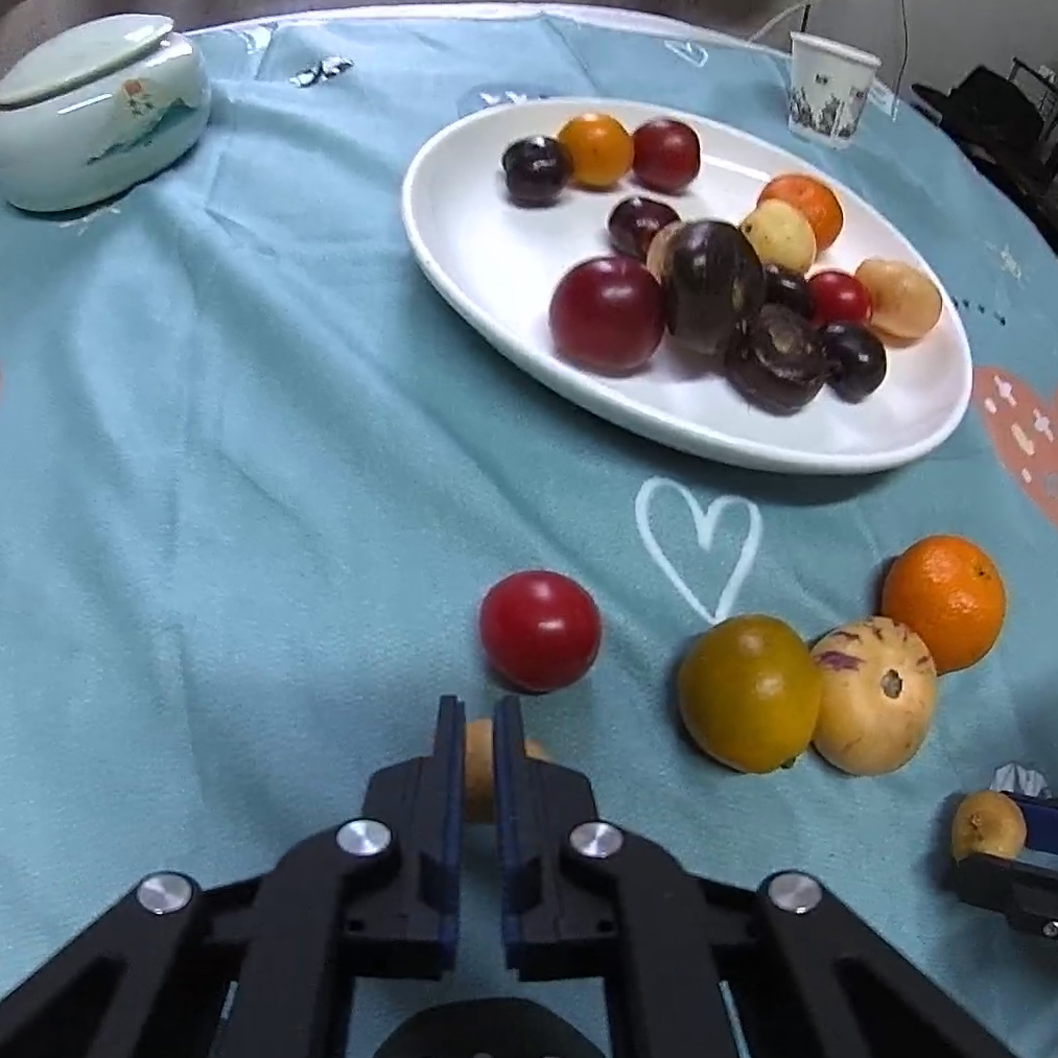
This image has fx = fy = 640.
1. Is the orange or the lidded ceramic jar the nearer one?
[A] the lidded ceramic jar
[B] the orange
[B] the orange
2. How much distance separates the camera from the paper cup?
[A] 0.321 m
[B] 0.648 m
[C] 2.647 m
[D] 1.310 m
[A] 0.321 m
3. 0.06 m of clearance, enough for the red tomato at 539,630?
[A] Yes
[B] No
[A] Yes
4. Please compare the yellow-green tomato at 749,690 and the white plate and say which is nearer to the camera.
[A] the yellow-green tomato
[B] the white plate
[A] the yellow-green tomato
